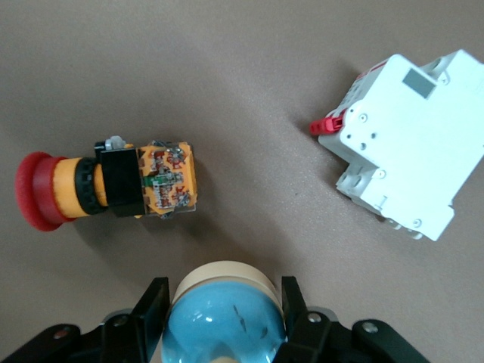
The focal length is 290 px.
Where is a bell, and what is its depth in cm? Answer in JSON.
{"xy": [228, 318], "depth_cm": 12.1}
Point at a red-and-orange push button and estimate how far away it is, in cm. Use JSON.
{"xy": [113, 186], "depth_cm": 13.2}
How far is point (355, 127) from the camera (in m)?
0.127
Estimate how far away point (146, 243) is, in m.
0.166
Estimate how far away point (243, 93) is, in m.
0.157
